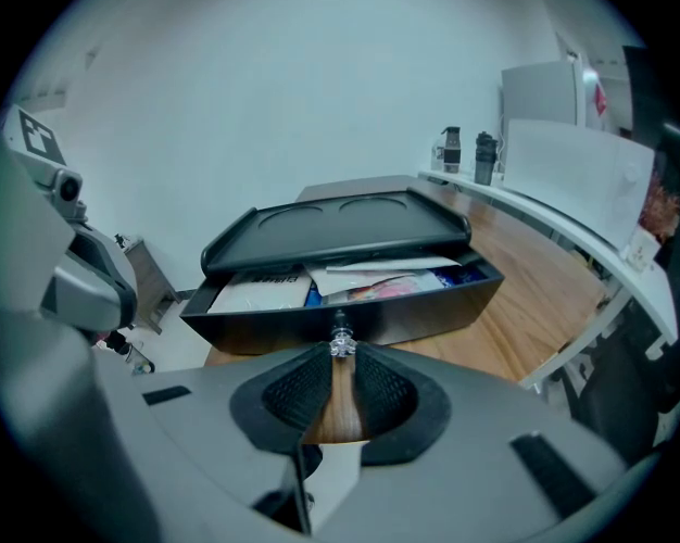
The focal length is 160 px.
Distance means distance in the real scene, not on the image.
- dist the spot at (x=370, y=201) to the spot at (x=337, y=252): 11.8 cm.
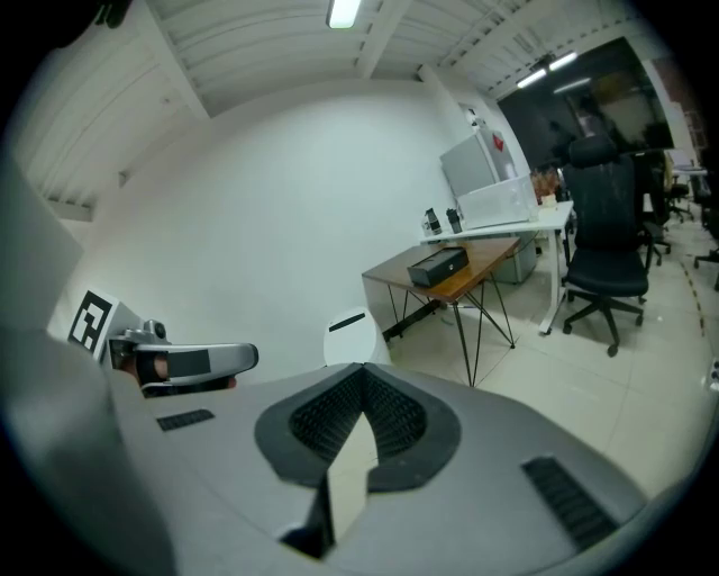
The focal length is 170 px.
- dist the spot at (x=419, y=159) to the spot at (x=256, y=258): 182.2 cm.
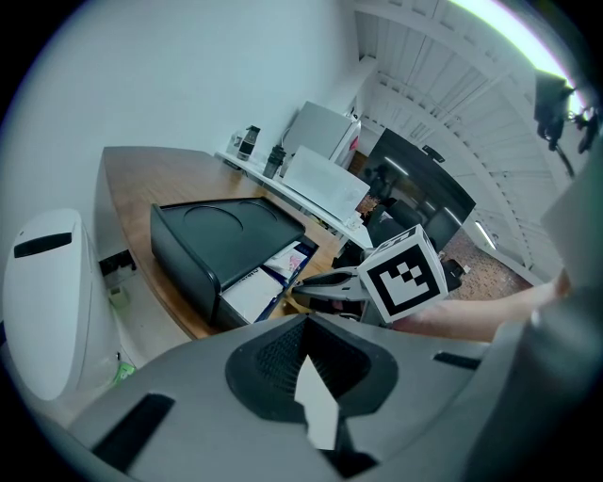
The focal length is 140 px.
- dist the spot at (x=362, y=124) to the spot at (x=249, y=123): 365.7 cm.
